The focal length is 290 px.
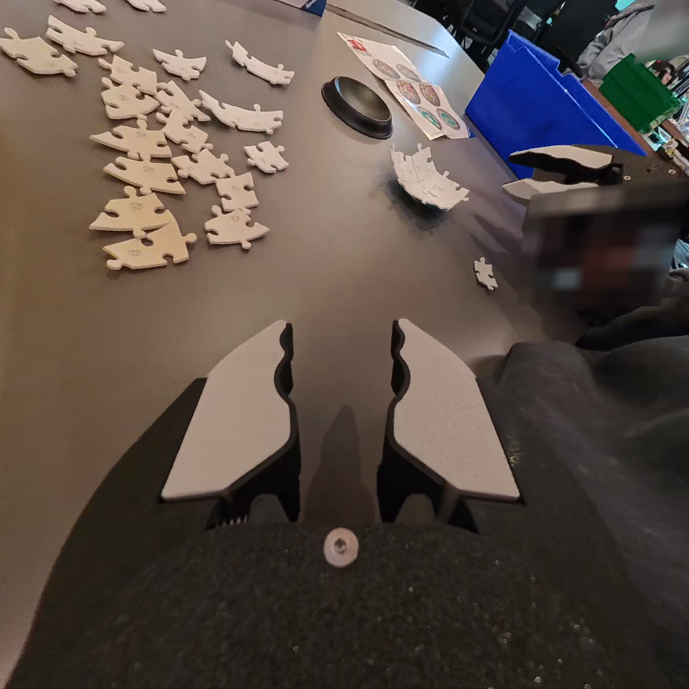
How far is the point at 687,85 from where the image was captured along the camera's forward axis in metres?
1.825

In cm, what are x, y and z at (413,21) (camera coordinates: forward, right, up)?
(61.5, 14.6, 67.8)

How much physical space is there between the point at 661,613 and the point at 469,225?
1.083 feet

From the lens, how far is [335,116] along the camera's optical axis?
31.2cm

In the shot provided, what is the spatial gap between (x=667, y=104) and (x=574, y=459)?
1859 millimetres

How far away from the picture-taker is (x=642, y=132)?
1293mm

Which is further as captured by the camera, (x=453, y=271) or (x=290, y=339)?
(x=453, y=271)

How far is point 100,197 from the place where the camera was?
0.163m

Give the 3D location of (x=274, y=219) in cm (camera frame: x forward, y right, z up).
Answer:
(21.1, -5.0, 9.0)

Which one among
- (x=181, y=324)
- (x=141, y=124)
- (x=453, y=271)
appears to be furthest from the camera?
(x=453, y=271)

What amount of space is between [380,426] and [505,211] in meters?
0.376

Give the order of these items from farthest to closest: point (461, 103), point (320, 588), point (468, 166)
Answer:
point (461, 103), point (468, 166), point (320, 588)

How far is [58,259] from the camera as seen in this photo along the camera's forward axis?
14.1 centimetres

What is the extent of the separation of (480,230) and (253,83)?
27.7 cm

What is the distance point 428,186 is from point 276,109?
0.557 feet

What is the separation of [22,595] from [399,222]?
0.312m

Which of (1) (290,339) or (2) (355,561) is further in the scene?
(1) (290,339)

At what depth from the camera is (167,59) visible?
0.230 metres

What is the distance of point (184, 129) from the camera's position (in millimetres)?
208

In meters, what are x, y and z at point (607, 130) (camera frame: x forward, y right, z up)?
(0.514, 0.465, 0.377)

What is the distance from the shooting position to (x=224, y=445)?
7.0 cm

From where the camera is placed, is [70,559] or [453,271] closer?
[70,559]

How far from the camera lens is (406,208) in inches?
11.59
